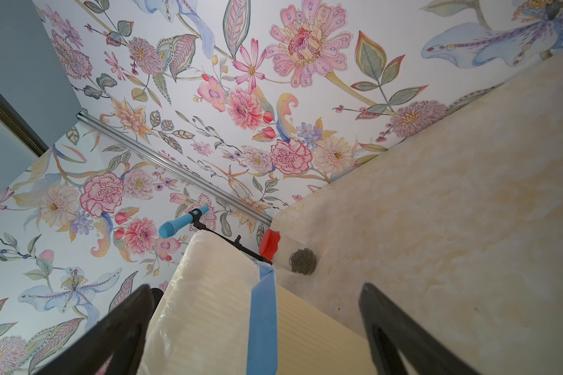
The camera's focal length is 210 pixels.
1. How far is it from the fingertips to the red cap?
The separation between the fingertips and the red cap measures 441 millimetres.
